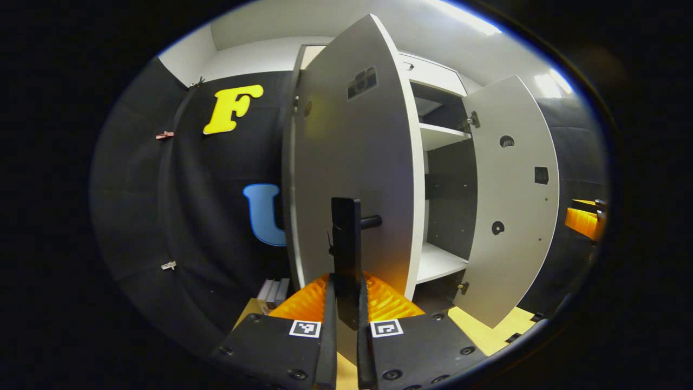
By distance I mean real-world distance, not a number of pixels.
distance from pixel column 285, row 306 to pixel column 263, row 109 - 656 millimetres.
pixel column 244, row 166 to pixel column 260, row 137 dist - 125 millimetres.
pixel column 354, row 203 to pixel column 233, row 262 dist - 658 millimetres.
lens-to-pixel column 285, row 306 distance - 75 millimetres.
